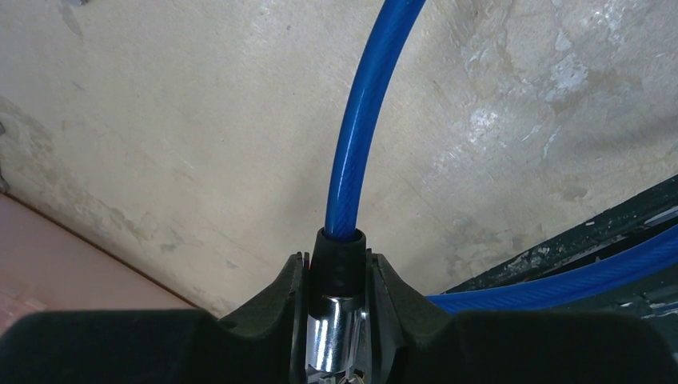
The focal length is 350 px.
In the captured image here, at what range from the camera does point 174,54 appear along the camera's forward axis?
0.789 ft

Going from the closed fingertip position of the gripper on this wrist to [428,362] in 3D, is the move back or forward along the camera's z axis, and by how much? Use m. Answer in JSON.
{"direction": "back", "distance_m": 0.099}

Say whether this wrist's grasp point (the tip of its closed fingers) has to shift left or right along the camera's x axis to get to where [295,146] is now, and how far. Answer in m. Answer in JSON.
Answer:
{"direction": "left", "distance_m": 0.036}

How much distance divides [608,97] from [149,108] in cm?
31.6

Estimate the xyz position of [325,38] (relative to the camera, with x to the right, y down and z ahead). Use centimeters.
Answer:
(-1.2, -9.2, 20.1)

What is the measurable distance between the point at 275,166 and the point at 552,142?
19.6cm

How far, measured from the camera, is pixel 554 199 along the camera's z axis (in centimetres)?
22.4

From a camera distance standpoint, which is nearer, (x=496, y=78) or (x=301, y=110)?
(x=496, y=78)

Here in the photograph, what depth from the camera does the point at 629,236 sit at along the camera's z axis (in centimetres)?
22.5

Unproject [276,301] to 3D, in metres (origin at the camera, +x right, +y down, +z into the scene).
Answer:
(-0.018, 0.027, 0.090)

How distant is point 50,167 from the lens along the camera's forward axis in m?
0.400

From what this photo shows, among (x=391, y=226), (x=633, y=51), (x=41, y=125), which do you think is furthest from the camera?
(x=41, y=125)

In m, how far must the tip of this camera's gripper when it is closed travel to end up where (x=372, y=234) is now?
0.156

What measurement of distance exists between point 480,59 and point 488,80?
0.041ft

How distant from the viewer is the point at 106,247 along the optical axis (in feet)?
1.653

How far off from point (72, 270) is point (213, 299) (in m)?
0.190

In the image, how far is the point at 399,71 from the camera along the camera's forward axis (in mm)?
200

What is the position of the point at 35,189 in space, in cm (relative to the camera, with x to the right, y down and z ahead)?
(-40.5, -1.0, 44.8)

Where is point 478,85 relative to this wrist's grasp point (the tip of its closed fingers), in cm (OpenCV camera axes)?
(7.6, -8.8, 4.3)

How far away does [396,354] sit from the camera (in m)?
0.065

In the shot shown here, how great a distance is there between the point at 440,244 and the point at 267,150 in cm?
15.9

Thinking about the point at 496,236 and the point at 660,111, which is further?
the point at 496,236

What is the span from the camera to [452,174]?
0.235 meters

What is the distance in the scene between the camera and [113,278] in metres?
0.489

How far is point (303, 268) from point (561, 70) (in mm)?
162

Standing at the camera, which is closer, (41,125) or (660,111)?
(660,111)

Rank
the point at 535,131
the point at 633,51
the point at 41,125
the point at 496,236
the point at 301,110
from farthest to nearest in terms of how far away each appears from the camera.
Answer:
the point at 41,125 → the point at 496,236 → the point at 301,110 → the point at 535,131 → the point at 633,51
